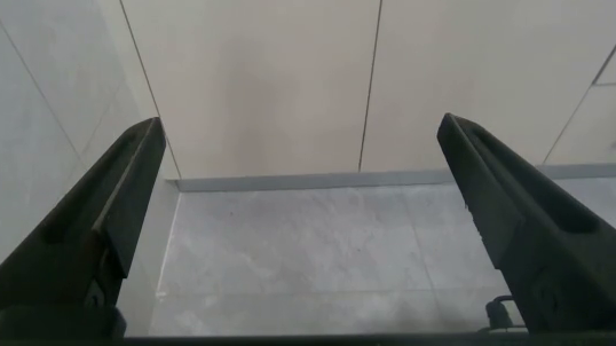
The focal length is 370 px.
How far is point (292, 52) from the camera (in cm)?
61.8
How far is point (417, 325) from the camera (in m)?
0.690
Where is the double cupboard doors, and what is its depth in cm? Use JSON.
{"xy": [253, 48], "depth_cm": 61.0}
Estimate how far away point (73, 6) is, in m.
0.490
